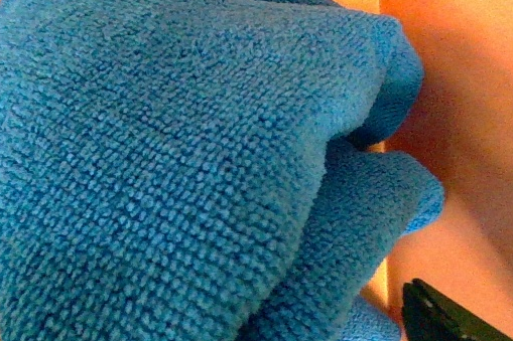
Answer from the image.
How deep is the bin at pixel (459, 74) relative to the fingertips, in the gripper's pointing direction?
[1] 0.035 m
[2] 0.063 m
[2]
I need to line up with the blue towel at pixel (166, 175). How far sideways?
Left: 0.016 m.
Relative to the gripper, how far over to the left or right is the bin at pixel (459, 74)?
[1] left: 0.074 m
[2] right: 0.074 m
[2]
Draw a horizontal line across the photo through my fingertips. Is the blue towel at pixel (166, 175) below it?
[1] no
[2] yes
[1]
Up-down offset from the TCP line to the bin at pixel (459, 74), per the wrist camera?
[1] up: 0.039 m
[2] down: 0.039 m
[1]
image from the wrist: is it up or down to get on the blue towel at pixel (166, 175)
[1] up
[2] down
[1]
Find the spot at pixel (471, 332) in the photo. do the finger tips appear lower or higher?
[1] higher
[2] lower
[1]
